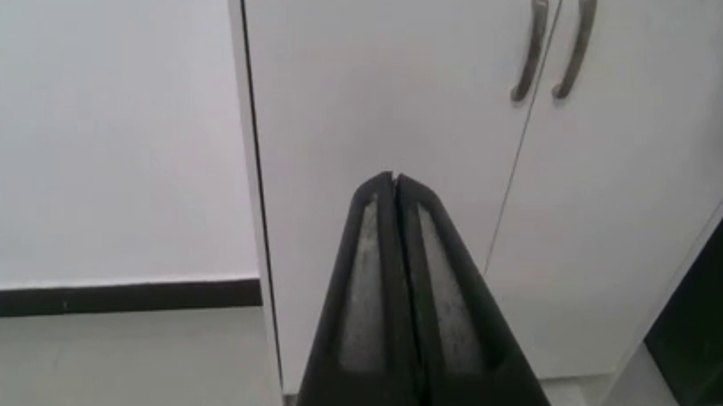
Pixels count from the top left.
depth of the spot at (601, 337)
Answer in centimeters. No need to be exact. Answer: Roughly 75 cm.
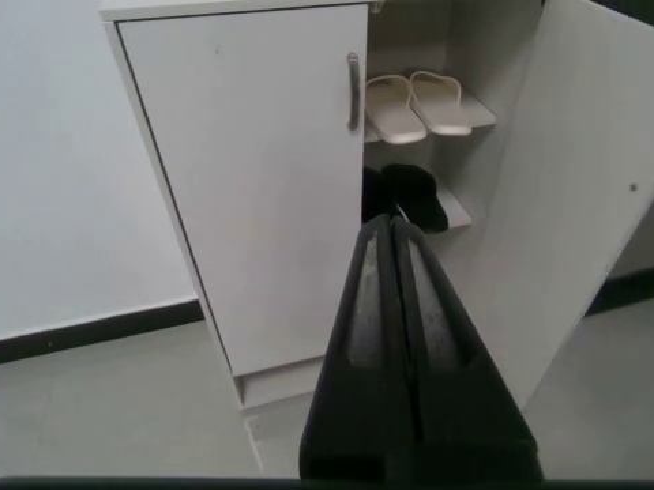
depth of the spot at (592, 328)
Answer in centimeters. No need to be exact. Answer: Roughly 101 cm.
